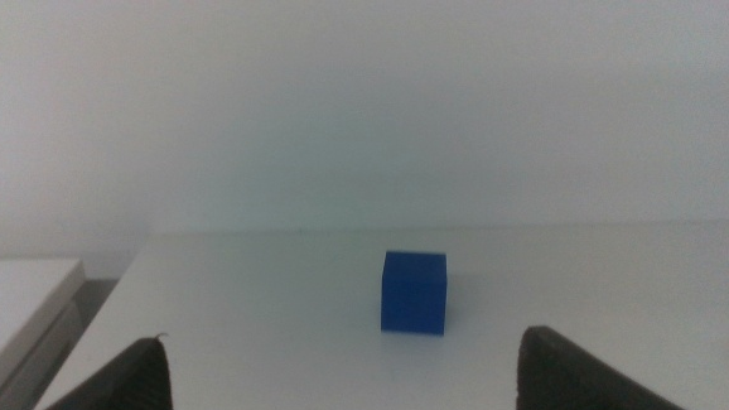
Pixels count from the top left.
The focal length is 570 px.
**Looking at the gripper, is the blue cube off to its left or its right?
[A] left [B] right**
B

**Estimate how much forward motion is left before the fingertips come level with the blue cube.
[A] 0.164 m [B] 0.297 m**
B

